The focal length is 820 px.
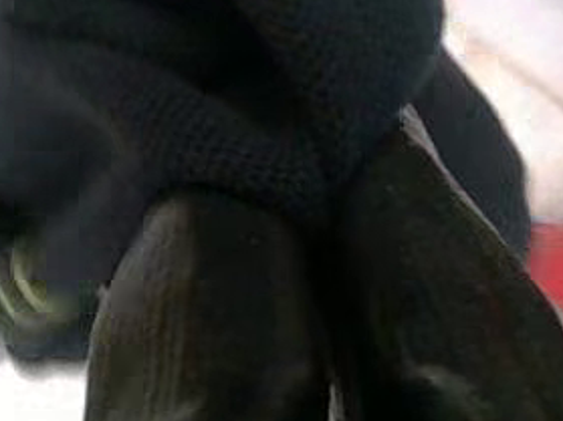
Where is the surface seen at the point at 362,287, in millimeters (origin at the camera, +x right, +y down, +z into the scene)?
(6, 6, 66)

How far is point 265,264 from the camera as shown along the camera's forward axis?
0.210ft

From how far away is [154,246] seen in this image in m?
0.07

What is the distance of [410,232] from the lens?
0.07 metres

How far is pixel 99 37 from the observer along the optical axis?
93 millimetres

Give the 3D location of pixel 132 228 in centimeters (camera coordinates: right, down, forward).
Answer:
(-1.5, 0.2, 8.2)

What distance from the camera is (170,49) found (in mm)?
85

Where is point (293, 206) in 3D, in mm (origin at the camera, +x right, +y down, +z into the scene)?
(1, 0, 69)

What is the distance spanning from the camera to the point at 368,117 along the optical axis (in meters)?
0.07

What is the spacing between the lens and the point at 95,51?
0.09m

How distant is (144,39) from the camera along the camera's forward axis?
0.09m

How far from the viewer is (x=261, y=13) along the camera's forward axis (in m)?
0.07
